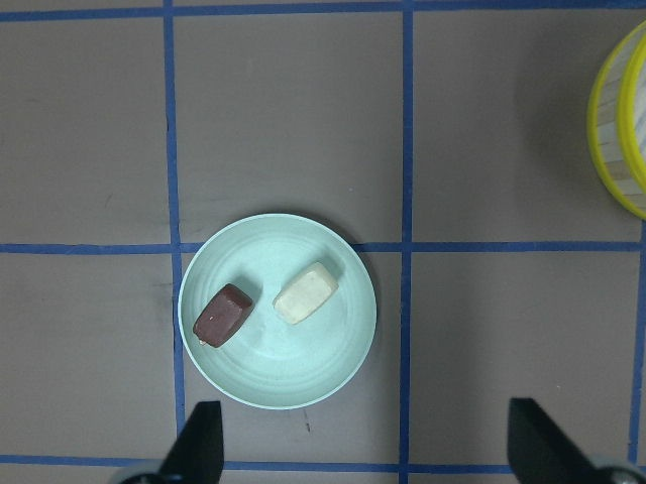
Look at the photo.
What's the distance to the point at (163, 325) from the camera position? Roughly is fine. 20 in
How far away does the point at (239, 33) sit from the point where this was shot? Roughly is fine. 19 in
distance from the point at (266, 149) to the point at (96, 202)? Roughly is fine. 7 in
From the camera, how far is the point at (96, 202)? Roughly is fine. 19 in
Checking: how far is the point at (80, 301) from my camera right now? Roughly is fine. 20 in
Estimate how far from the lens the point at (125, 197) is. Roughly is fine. 19 in
